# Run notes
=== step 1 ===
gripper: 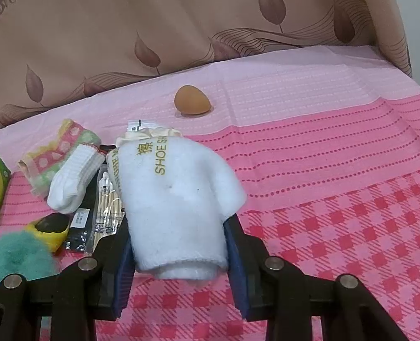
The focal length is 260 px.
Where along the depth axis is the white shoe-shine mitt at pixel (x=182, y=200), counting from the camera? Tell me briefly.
Looks like 4.0 inches.
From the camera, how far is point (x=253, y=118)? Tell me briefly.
Looks like 13.1 inches.
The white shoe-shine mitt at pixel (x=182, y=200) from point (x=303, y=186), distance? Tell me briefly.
~6.9 inches
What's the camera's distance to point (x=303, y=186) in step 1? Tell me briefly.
I'd say 9.5 inches.
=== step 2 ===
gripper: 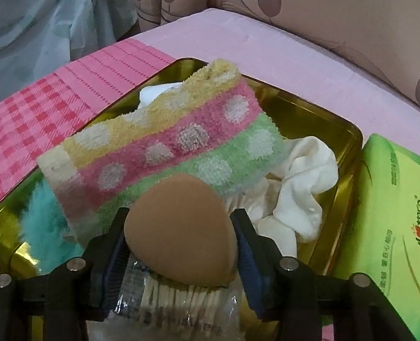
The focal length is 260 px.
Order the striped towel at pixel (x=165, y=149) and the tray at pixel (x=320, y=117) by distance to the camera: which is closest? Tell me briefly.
The striped towel is nearer the lens.
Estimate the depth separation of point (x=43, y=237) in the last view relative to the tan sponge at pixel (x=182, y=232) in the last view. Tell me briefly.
Around 1.5 inches, I think.
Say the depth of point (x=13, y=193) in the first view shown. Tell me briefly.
Point (x=13, y=193) in the first view shown sits about 12.5 inches away.
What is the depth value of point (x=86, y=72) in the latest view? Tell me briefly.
About 11.4 inches.
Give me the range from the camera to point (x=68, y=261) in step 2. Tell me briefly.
Around 2.9 inches.
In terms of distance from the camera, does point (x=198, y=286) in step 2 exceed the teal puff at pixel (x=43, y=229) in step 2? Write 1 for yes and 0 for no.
0
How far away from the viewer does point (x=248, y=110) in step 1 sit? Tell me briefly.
That's 13.6 inches.
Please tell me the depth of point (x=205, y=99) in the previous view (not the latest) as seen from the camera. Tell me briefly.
Around 13.9 inches.
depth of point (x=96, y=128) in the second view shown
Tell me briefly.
The depth is 4.2 inches.
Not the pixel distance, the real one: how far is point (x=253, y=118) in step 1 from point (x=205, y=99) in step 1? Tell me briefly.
Roughly 2.9 inches in a straight line.
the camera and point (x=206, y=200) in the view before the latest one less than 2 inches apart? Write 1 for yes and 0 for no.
0
